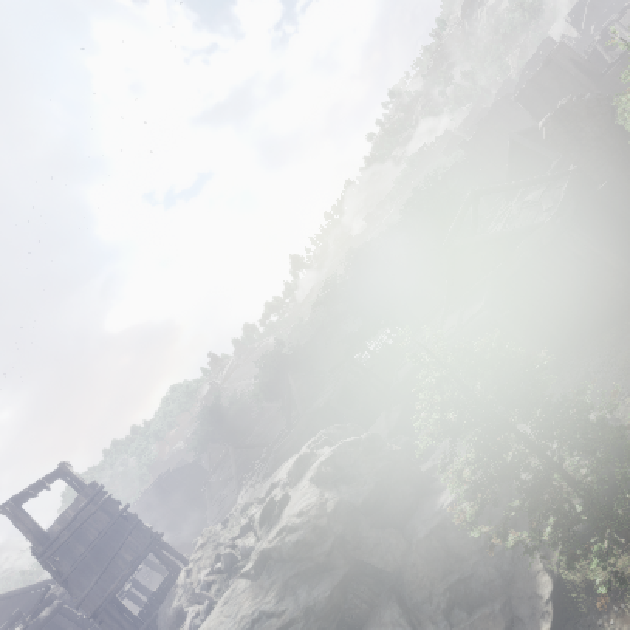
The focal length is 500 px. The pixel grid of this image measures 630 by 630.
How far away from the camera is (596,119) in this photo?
20.5 m

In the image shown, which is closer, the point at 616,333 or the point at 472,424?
the point at 472,424

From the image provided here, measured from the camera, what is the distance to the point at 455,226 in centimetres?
2518

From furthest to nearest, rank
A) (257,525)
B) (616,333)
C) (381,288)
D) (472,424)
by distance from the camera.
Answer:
1. (381,288)
2. (616,333)
3. (257,525)
4. (472,424)

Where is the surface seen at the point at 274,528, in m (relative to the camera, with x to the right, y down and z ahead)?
(-1.22, 6.95, 18.01)

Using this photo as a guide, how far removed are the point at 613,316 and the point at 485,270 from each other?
6.19m

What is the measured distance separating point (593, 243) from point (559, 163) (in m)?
8.64

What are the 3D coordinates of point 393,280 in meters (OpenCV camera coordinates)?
(8.59, -3.91, 52.09)

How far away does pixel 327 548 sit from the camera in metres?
16.2

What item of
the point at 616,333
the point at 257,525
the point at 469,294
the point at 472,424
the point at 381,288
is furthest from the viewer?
the point at 381,288

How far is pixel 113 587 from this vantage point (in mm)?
24167

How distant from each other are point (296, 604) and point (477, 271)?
1670cm

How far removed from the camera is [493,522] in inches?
645

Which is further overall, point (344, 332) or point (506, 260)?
point (344, 332)

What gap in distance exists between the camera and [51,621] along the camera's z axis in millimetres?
31533

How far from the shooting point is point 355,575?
1648 centimetres

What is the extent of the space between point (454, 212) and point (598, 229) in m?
23.6

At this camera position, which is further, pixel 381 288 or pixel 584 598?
pixel 381 288

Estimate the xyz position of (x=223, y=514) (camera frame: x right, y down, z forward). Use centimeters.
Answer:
(-746, 1648, 4597)

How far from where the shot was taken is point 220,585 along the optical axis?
18734mm

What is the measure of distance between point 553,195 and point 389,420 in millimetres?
19594

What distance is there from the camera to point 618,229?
872 inches

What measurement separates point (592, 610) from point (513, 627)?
209cm
